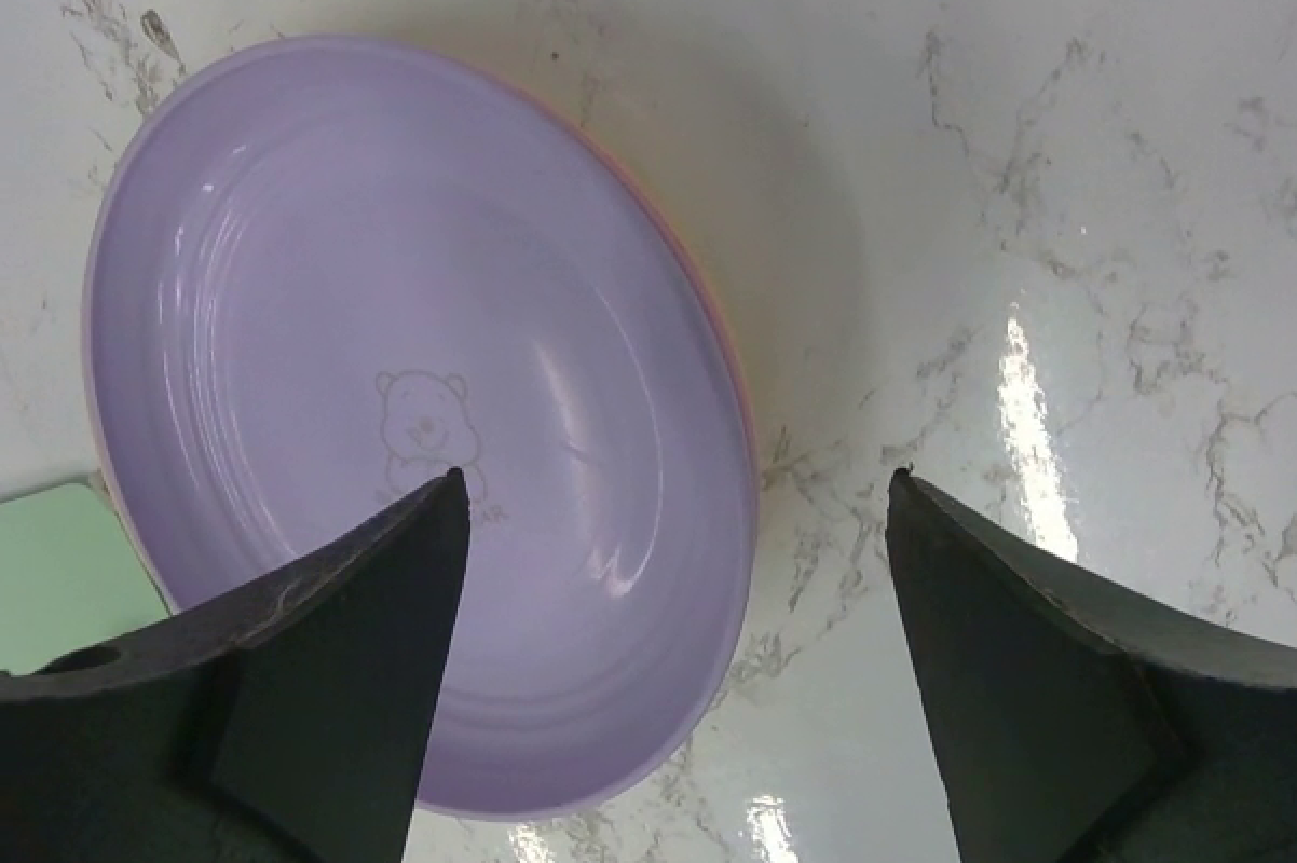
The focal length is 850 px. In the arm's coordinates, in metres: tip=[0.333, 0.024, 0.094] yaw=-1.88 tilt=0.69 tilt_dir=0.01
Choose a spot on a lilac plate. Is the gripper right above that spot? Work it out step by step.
Lilac plate: at (372, 279)
Spot straight below the gripper: (735, 419)
Error right in the picture: about -0.107 m
Error up in the picture: about 0.030 m
Picture right, in the arm's axes = (cos(yaw), sin(yaw)) = (cos(-1.88), sin(-1.88)) = (-0.304, -0.953)
Picture up, in the arm's axes = (-sin(yaw), cos(yaw)) = (0.953, -0.304)
Move = error right * picture right + error up * picture up = -0.107 * (-0.304, -0.953) + 0.030 * (0.953, -0.304) = (0.061, 0.093) m
New position = tip + move = (0.333, 0.024) + (0.061, 0.093) = (0.394, 0.117) m
Length of the move = sqrt(0.061^2 + 0.093^2) = 0.111 m
Lined up (within 0.02 m)? 0.111 >= 0.02, so no
